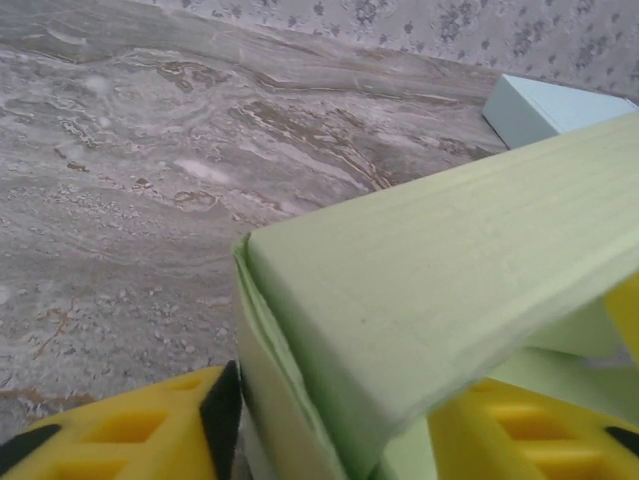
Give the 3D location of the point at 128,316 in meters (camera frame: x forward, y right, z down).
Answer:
(0.156, -0.079, 0.030)

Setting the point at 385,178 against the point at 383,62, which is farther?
the point at 383,62

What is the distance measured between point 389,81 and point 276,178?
214mm

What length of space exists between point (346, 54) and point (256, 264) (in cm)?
38.1

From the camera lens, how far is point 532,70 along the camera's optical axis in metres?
0.559

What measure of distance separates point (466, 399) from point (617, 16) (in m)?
0.676

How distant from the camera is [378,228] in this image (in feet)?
0.312

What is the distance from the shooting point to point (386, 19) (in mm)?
468

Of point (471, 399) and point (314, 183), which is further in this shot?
point (314, 183)

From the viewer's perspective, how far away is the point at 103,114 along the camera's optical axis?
24.1 centimetres

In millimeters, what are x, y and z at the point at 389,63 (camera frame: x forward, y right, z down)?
(421, 71, -191)

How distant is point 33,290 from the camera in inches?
6.05

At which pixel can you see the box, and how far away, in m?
(429, 290), 0.080 m

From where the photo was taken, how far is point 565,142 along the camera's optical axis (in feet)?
0.451

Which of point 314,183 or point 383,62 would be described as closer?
point 314,183

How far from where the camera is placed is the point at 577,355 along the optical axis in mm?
196

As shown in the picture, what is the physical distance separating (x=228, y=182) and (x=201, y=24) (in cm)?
23.6

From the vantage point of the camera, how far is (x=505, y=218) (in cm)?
10.0
